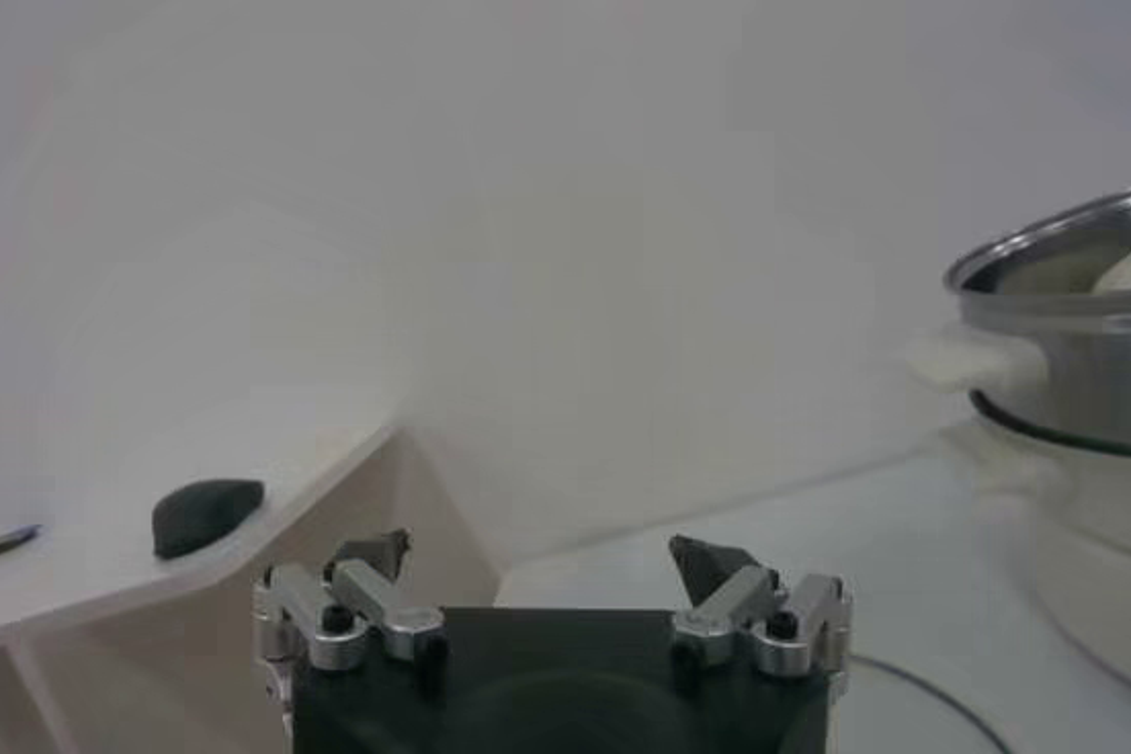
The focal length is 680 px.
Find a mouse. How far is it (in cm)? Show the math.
Pixel: (210, 507)
Opposite edges: (153, 536), (261, 482)
Span in the image = sqrt((261 - 153)**2 + (536 - 482)**2) = 121 px
Physical span ~ 8.8 cm
Distance = focal length * physical span / span in the image = 680 * 8.8 / 121 = 49.5 cm
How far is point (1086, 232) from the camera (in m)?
0.415
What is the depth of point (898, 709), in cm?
39.1
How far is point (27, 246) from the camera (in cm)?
76.3
